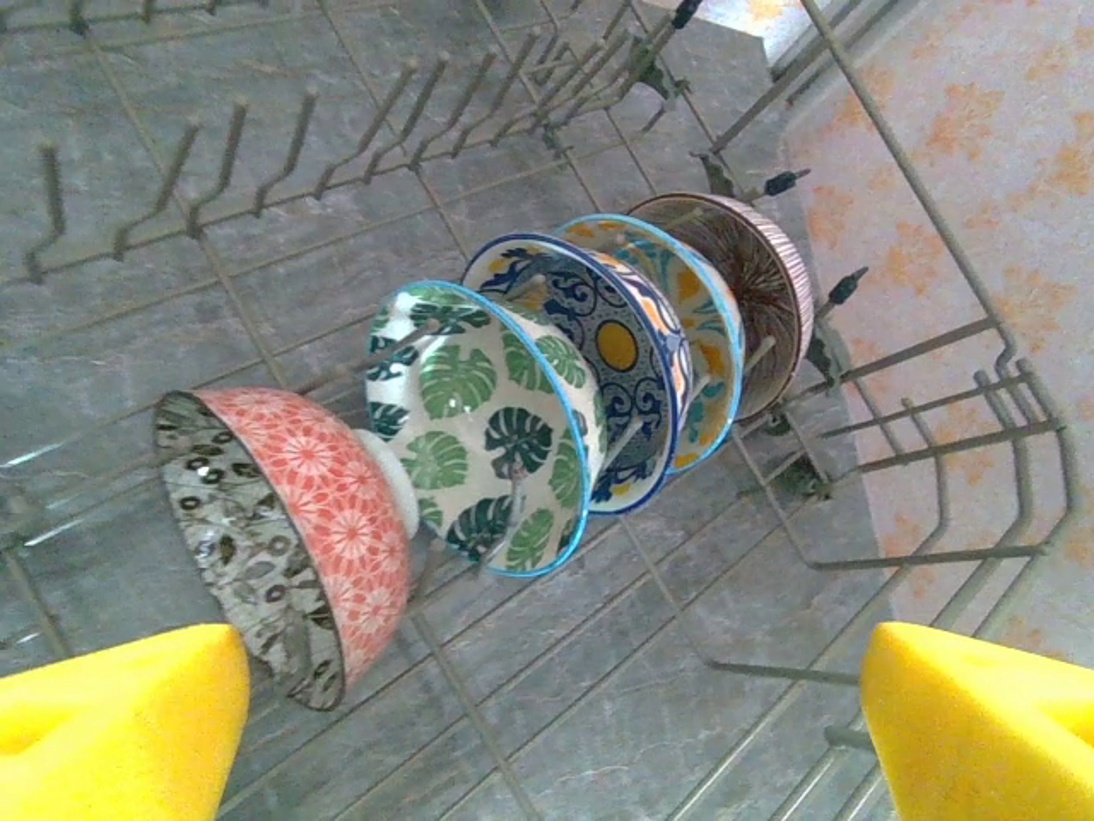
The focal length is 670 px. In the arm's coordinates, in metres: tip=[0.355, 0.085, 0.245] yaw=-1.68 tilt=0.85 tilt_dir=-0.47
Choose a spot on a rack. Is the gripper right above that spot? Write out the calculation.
Rack: at (537, 84)
Where the gripper would land: (395, 643)
Error right in the picture ≈ 0.083 m
Error up in the picture ≈ 0.342 m
Picture right, in the arm's axes = (cos(yaw), sin(yaw)) = (cos(-1.68), sin(-1.68)) = (-0.109, -0.994)
Picture up, in the arm's axes = (-sin(yaw), cos(yaw)) = (0.994, -0.109)
Move = error right × picture right + error up × picture up = 0.083 × (-0.109, -0.994) + 0.342 × (0.994, -0.109) = (0.331, -0.120) m
Target = tip + move = (0.355, 0.085) + (0.331, -0.120) = (0.686, -0.035) m
Distance to move = √(0.331² + (-0.120)²) = 0.352 m
Lined up (within 0.02 m)? 0.352 ≥ 0.02, so no
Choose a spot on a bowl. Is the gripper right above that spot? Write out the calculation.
Bowl: at (282, 505)
Where the gripper would land: (395, 643)
Error right in the picture ≈ -0.038 m
Error up in the picture ≈ 0.036 m
Picture right, in the arm's axes = (cos(yaw), sin(yaw)) = (cos(-1.68), sin(-1.68)) = (-0.109, -0.994)
Picture up, in the arm's axes = (-sin(yaw), cos(yaw)) = (0.994, -0.109)
Move = error right × picture right + error up × picture up = -0.038 × (-0.109, -0.994) + 0.036 × (0.994, -0.109) = (0.040, 0.034) m
Target = tip + move = (0.355, 0.085) + (0.040, 0.034) = (0.395, 0.119) m
Distance to move = √(0.040² + 0.034²) = 0.052 m
Lined up (within 0.02 m)? 0.052 ≥ 0.02, so no
